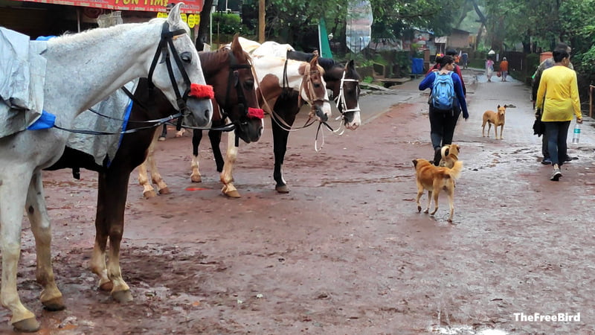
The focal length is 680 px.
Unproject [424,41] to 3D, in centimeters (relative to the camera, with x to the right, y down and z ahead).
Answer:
(1214, -1207, 6525)

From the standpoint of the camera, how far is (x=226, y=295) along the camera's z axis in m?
5.65

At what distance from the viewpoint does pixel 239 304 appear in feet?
17.9

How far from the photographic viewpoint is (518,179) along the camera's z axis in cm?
1139

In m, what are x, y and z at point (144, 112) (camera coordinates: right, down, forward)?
(-1.25, -0.45, 5.56)

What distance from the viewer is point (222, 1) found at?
99.0ft

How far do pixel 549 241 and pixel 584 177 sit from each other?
14.7 feet

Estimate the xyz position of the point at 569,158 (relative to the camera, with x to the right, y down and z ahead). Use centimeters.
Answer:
(491, -15, 1230)

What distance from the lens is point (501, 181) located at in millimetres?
11227

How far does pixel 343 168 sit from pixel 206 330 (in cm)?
756

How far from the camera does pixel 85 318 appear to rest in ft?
16.5

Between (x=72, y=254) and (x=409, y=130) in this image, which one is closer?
(x=72, y=254)

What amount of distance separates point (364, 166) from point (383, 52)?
36.4m

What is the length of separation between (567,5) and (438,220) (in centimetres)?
2820

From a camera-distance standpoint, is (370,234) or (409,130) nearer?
(370,234)

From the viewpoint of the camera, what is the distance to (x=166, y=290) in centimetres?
572

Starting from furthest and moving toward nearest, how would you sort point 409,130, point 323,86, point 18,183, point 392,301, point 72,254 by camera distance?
point 409,130 > point 323,86 > point 72,254 > point 392,301 > point 18,183

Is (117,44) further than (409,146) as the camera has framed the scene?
No

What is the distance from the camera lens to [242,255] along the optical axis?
22.4 ft

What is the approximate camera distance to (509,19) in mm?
40906

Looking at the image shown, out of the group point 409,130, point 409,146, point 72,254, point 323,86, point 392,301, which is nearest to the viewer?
point 392,301

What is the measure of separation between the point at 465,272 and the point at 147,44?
3.61 meters

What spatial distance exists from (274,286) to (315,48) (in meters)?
23.8
